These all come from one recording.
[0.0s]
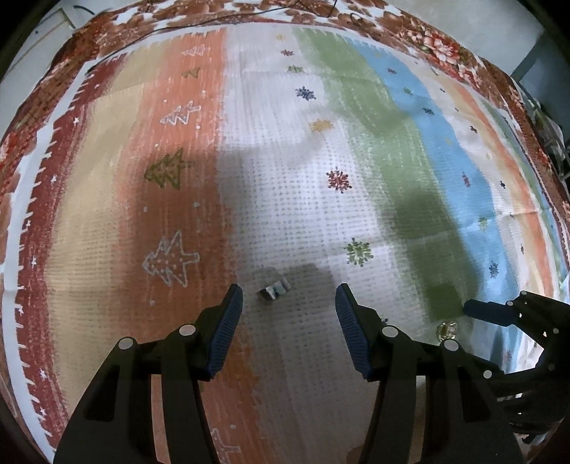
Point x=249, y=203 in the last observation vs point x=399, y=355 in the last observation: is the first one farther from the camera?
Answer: yes
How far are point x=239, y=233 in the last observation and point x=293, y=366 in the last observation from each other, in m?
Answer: ~0.092 m
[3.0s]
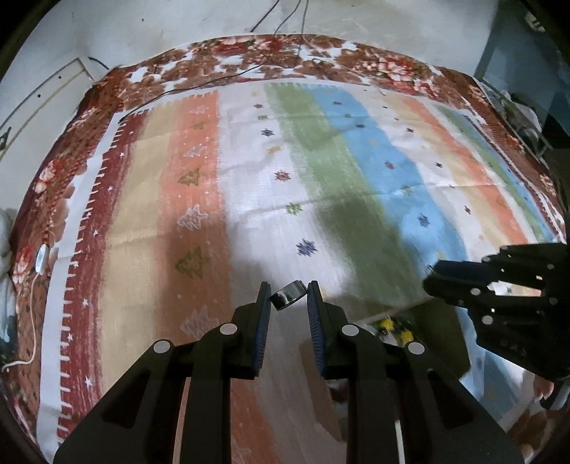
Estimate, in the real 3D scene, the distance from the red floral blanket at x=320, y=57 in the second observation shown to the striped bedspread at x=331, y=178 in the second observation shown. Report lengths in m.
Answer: ~0.643 m
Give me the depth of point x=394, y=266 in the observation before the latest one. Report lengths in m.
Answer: ~0.153 m
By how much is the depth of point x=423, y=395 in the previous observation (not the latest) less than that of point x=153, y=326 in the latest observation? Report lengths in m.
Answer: 0.066 m
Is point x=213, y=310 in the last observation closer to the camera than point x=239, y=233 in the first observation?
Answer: no
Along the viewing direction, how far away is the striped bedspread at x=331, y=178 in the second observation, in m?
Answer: ~0.314 m
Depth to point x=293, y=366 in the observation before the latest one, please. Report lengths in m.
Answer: ~0.119 m
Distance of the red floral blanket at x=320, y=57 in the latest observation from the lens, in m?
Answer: ~0.605 m
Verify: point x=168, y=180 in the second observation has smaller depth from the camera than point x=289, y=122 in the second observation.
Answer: yes
